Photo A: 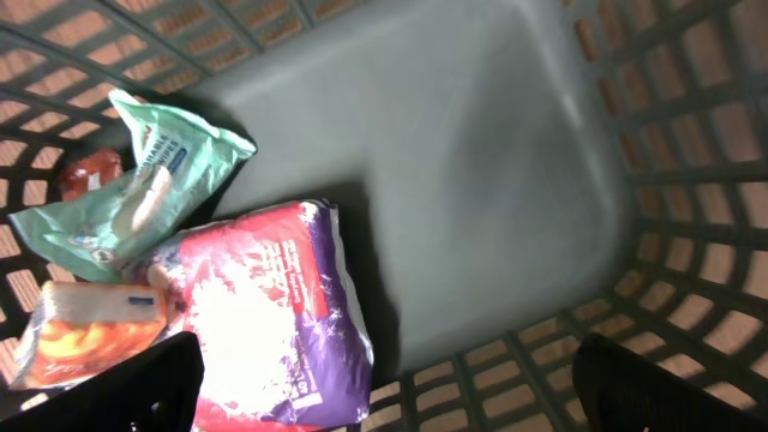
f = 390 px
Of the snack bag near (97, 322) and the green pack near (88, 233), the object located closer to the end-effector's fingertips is the snack bag.
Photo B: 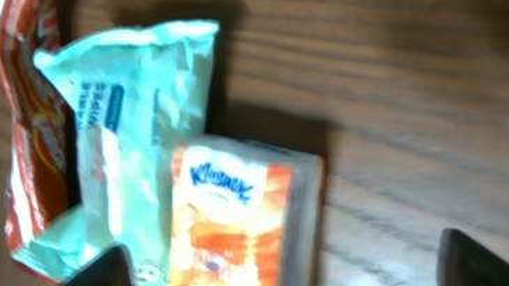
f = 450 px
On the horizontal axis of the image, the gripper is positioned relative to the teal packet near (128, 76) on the right.
